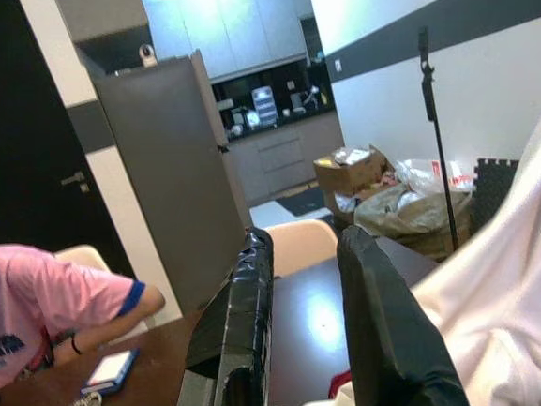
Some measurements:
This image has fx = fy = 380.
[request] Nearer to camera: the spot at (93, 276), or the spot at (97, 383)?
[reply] The spot at (97, 383)
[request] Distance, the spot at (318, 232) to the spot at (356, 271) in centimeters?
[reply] Approximately 82.0 centimeters
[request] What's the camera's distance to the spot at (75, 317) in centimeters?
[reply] Approximately 76.1 centimeters
